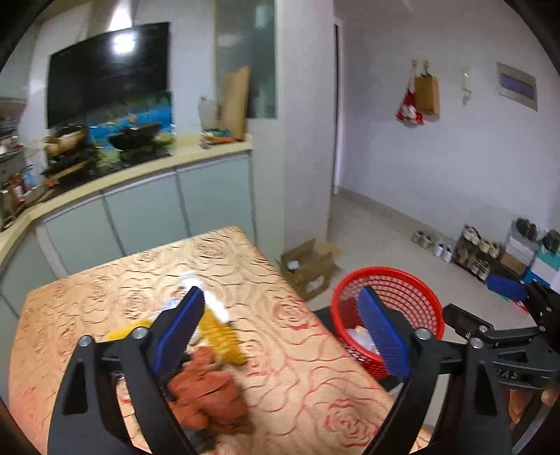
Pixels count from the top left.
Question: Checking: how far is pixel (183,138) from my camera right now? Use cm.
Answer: 127.5

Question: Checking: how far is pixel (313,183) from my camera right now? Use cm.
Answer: 101.4

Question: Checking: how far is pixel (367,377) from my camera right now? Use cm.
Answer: 20.4

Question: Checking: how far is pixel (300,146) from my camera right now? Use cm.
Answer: 87.3

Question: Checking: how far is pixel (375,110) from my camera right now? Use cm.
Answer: 168.6

